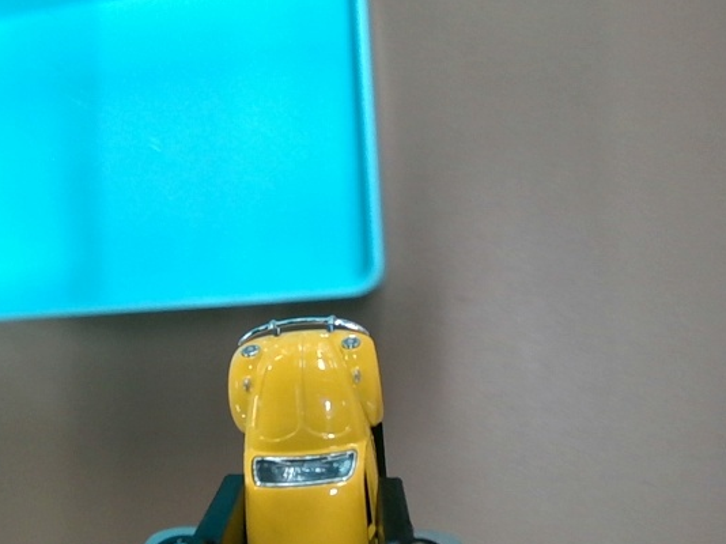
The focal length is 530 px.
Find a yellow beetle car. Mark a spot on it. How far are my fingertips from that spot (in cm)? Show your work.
Where the fingertips would meet: at (312, 507), depth ≈ 16.4 cm
Yellow beetle car: at (306, 404), depth ≈ 14.6 cm
Ahead = object depth - fingertip depth = 14.6 - 16.4 = -1.8 cm
Right of the fingertips ≈ 0.0 cm
Down from the fingertips ≈ -3.6 cm
Straight-line distance = sqrt(ahead^2 + right^2 + down^2) = sqrt((-1.8)^2 + 0.0^2 + (-3.6)^2) = 4.0 cm
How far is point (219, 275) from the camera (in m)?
0.351
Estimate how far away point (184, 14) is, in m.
0.359
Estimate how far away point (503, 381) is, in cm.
31.8
